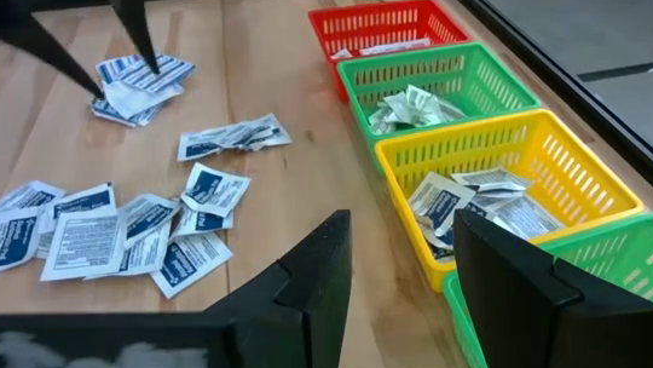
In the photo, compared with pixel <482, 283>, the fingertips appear higher.
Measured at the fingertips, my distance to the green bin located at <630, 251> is 0.22 m.
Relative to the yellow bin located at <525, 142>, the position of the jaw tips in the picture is lower.
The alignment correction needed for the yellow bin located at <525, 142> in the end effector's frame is 0.12 m to the right and 0.04 m down.
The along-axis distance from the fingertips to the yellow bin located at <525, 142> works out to 0.23 m.
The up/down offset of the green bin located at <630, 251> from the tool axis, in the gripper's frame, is 0.09 m down.
